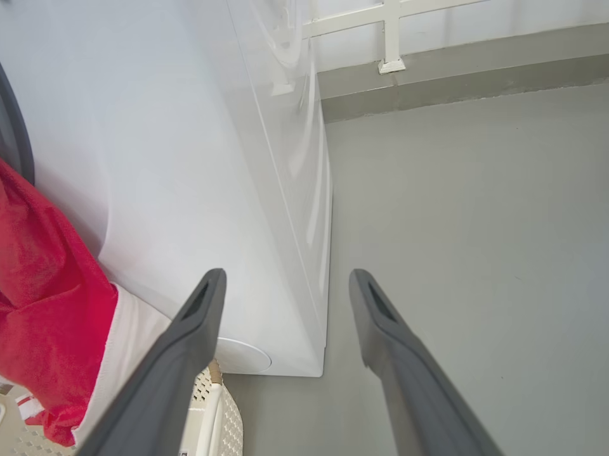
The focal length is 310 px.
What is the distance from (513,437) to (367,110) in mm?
760

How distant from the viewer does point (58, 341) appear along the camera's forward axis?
0.661 feet

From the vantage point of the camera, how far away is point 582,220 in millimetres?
500

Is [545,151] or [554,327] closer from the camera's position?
[554,327]

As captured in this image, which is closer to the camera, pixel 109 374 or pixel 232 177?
pixel 232 177

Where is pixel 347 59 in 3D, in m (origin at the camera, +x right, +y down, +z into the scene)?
(0.126, -0.502, 0.934)

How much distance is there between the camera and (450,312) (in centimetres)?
43.6

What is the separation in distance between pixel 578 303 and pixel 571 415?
0.14 meters

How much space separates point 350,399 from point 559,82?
0.89 meters

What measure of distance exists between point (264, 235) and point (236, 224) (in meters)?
0.02

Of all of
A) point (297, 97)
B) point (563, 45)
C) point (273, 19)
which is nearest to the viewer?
point (273, 19)

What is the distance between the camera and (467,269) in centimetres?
47.9

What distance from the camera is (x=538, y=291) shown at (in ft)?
1.42

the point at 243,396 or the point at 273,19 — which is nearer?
the point at 273,19

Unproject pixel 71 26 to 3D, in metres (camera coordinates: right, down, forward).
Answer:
(-0.105, -0.091, 0.128)

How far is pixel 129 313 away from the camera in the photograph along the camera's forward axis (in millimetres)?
245

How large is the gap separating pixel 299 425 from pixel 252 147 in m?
0.34

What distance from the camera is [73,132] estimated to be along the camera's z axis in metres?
0.18

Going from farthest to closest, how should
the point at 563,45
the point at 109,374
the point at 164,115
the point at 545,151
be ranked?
1. the point at 563,45
2. the point at 545,151
3. the point at 109,374
4. the point at 164,115

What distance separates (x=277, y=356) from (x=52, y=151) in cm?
28.5

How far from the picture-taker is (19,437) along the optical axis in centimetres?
31.9

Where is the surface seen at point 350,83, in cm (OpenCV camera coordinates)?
(12.7, -40.4, 88.1)

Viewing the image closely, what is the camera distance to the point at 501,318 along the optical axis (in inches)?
16.40
